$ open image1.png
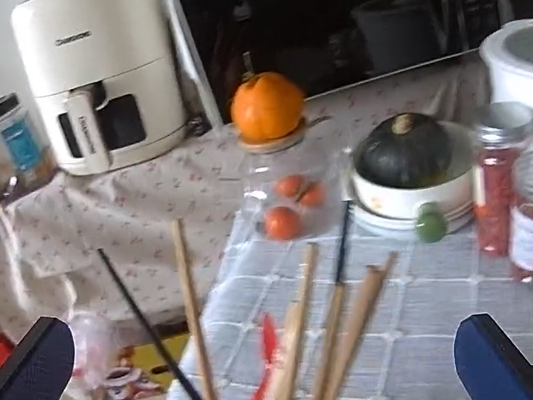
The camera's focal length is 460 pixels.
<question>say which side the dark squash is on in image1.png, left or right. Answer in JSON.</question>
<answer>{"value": "right"}</answer>
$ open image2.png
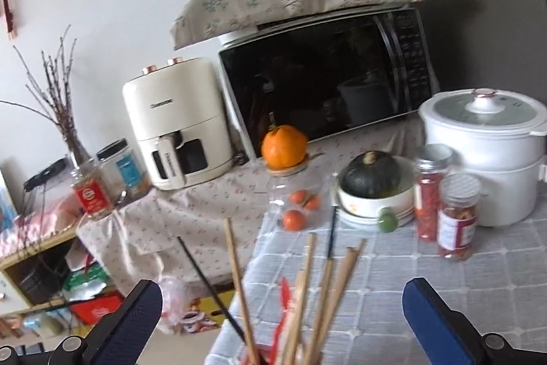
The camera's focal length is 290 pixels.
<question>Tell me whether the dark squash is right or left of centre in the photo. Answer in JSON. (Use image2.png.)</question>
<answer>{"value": "right"}</answer>
